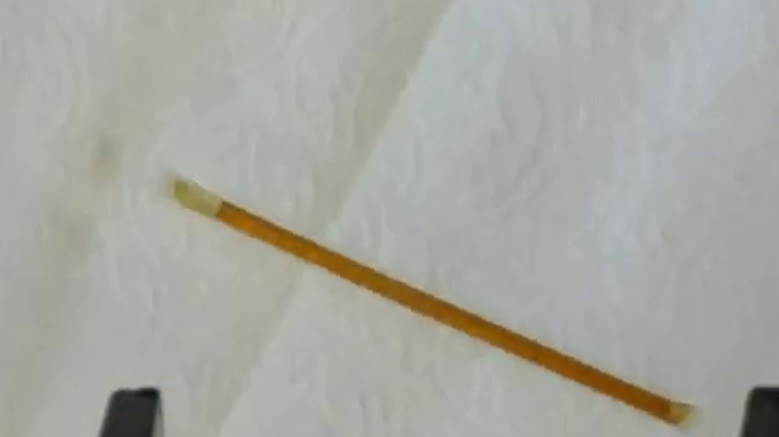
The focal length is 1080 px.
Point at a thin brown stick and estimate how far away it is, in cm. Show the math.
Position in the image: (675, 411)
Opposite edges: (172, 189), (689, 419)
Size in the image = sqrt((689 - 172)**2 + (419 - 189)**2) = 566 px
Physical size ~ 16.5 cm
Distance from the camera = focal length * physical size / size in the image = 1080 * 16.5 / 566 = 31.5 cm
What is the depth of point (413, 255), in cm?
31.6
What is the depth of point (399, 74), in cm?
30.0
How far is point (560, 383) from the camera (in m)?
0.316
